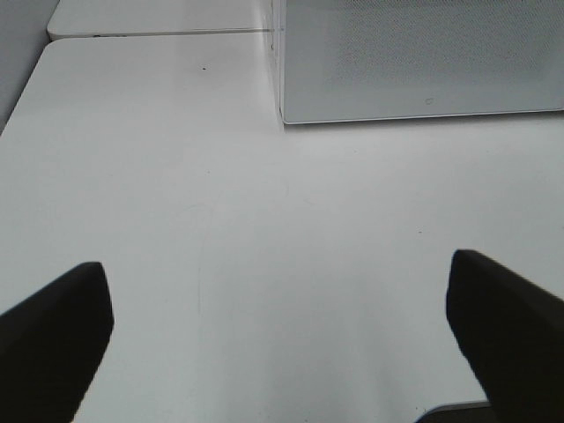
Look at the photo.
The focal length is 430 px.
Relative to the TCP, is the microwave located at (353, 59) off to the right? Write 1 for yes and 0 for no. 1
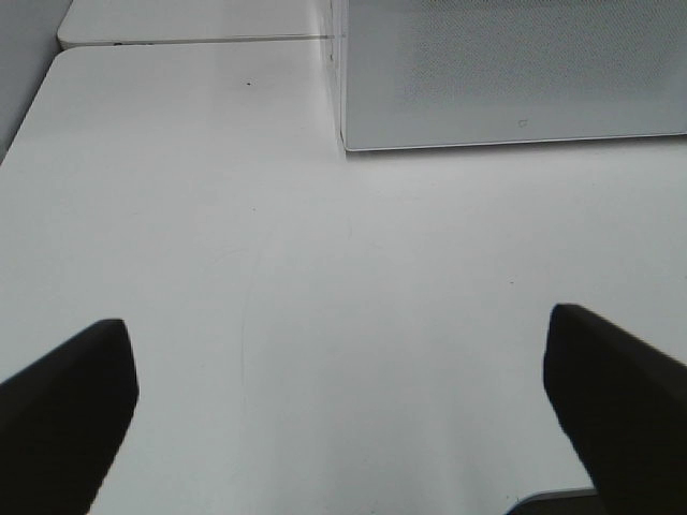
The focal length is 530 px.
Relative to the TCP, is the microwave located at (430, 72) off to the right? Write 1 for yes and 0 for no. 1
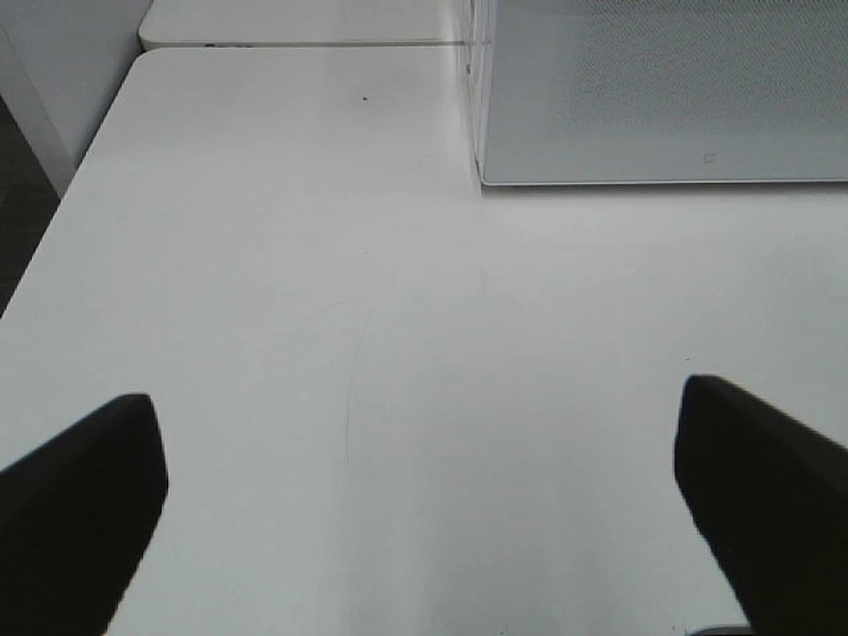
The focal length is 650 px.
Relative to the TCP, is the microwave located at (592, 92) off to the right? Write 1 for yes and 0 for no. 1
